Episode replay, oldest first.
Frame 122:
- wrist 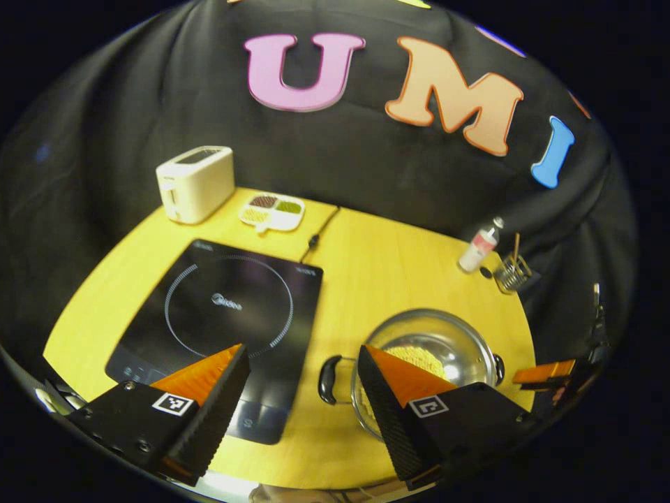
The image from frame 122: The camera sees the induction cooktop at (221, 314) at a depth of 0.264 meters.
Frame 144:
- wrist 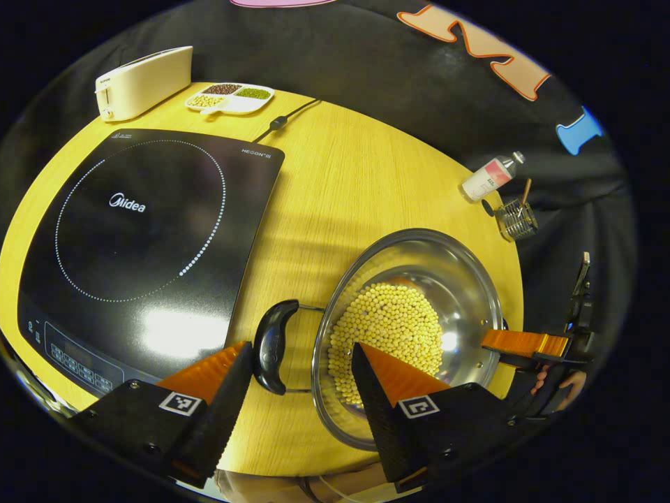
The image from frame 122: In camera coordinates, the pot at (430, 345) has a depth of 0.315 meters.
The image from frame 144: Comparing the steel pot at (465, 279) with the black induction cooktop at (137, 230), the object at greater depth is the steel pot.
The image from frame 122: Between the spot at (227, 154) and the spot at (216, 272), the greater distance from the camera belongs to the spot at (227, 154).
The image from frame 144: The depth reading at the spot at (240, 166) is 0.194 meters.
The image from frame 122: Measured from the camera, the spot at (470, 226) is 0.594 meters away.
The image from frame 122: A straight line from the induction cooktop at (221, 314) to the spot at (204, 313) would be 0.026 meters long.
